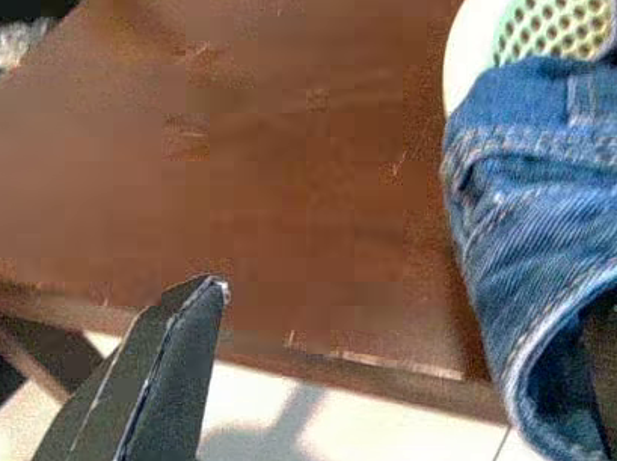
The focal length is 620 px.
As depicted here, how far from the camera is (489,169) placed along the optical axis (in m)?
0.156

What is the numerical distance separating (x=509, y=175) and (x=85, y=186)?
29.6 cm

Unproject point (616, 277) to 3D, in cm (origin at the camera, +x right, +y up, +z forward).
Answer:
(5.0, -0.8, 9.8)

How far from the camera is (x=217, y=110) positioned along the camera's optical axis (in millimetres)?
407

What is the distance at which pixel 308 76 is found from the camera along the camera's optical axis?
1.349ft

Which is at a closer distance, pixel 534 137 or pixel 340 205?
pixel 534 137

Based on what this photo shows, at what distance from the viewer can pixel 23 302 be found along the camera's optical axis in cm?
36.1

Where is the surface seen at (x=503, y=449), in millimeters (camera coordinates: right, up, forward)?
(290, -325, 923)

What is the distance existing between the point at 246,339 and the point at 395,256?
0.263 ft

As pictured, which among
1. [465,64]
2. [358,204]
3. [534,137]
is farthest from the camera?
[358,204]

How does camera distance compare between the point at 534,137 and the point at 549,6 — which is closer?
the point at 534,137

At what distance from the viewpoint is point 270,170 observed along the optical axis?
359 mm

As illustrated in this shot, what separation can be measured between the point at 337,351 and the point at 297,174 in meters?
0.117

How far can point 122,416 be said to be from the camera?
0.077 metres

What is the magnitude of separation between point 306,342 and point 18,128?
11.14 inches

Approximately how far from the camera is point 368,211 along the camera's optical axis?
0.323 m

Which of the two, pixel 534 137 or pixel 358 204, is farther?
pixel 358 204

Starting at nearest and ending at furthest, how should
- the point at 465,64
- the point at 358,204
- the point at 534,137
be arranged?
1. the point at 534,137
2. the point at 465,64
3. the point at 358,204

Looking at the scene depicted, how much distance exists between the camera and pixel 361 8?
1.498ft

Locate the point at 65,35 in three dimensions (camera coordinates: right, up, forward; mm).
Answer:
(-200, 162, 519)

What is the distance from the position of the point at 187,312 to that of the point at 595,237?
7.5 centimetres

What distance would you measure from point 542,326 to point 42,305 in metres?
0.312

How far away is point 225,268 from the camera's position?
319mm
